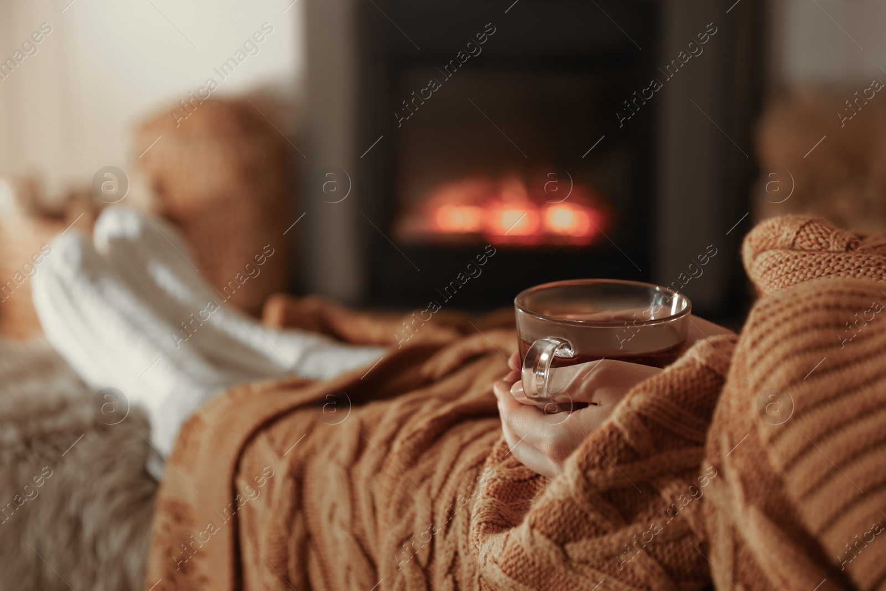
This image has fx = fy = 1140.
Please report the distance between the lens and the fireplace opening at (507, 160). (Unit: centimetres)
208.6
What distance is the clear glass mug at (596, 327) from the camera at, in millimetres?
720
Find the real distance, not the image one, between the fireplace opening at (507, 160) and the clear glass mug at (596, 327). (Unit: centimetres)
139.2
